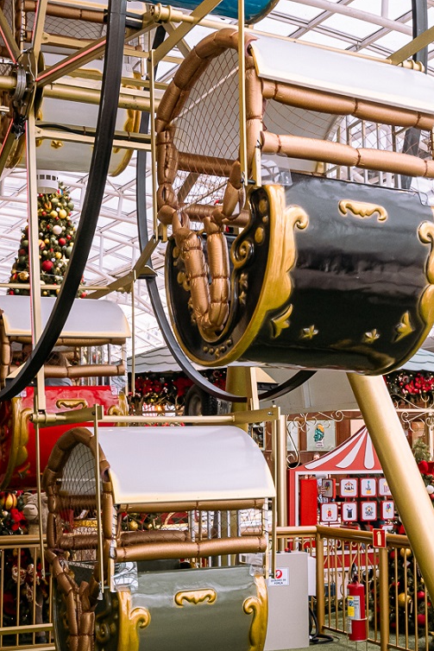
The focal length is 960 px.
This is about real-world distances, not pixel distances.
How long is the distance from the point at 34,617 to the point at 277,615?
171cm

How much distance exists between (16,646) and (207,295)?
14.9 feet

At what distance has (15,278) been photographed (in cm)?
793

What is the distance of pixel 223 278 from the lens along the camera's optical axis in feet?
10.2

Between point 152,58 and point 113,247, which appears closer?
point 152,58

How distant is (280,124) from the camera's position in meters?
3.96

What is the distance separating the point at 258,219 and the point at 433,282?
64 centimetres

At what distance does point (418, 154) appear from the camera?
129 inches

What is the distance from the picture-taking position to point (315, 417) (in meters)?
14.9

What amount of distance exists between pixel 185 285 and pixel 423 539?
195cm

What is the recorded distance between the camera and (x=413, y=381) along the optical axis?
1231 cm

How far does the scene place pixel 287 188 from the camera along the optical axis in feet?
9.35

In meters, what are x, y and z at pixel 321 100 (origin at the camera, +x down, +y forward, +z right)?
(-0.72, 3.01, 0.33)

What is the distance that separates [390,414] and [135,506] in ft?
5.06

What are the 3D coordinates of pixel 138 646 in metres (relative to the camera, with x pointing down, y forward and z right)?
(1.13, 3.47, -0.28)

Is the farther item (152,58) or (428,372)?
(428,372)

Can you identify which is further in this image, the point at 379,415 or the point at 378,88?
the point at 379,415

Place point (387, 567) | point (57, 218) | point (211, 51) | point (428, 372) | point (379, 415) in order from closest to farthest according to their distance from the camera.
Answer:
point (211, 51)
point (379, 415)
point (387, 567)
point (57, 218)
point (428, 372)

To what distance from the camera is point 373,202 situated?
2994 mm

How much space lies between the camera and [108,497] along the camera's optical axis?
3471 mm

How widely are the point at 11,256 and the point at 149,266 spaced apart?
27.6 m

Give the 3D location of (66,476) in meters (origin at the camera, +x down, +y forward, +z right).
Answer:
(0.67, 4.36, -0.68)

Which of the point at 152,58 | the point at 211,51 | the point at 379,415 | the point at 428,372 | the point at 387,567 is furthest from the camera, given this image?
the point at 428,372
